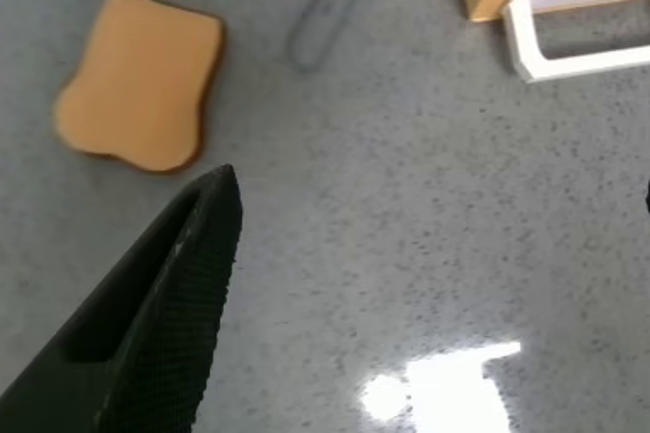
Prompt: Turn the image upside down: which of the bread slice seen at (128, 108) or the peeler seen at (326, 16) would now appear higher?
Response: The bread slice.

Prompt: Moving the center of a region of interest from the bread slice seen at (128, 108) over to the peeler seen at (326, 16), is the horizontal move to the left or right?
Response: Right.

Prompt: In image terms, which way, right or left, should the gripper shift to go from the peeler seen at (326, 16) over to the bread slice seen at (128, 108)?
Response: Left.

